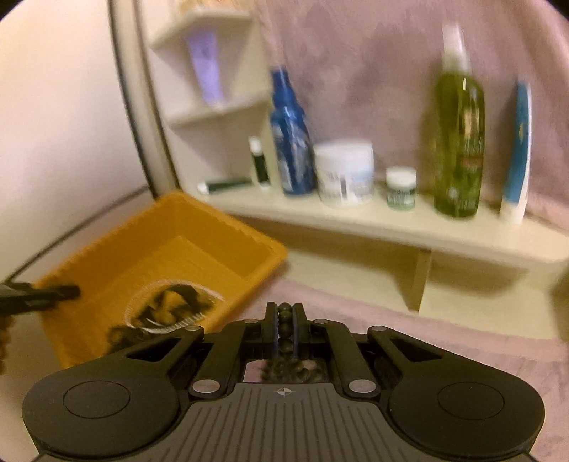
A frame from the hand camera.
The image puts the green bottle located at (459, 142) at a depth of 17.3 cm.
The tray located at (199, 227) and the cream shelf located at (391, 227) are 25.9 cm apart.
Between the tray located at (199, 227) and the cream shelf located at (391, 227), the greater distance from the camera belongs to the tray.
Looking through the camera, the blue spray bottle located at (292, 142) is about 27.3 cm away.
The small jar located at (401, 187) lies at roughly 23.3 cm from the camera.
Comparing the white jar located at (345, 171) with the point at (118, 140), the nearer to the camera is the white jar located at (345, 171).
